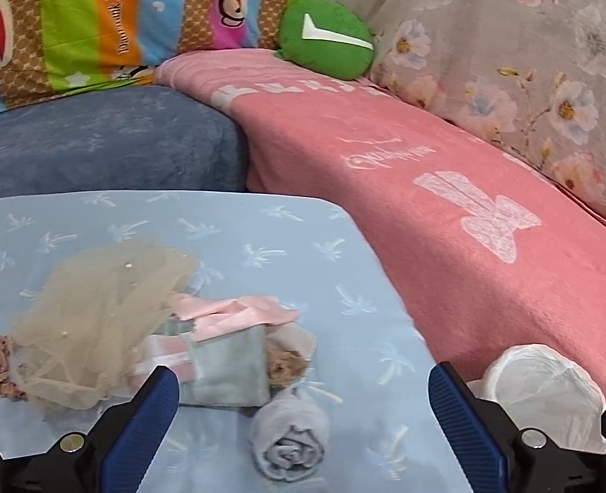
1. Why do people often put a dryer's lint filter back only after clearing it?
Clearing the lint helps air flow through, so clothes dry faster and the risk of fire is lower.
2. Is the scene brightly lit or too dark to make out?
Brightly and evenly lit.
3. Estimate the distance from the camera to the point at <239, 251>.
~0.404 meters
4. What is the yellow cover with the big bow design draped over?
The cover with the bow is pink, and it's draped over a sofa-like seat.
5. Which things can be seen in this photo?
There are assorted cloths on a blue covered table, seats with pink and dark blue covers, a green cushion, a colourful patterned cloth, floral fabric, a bin with a white liner and two gripper fingers.
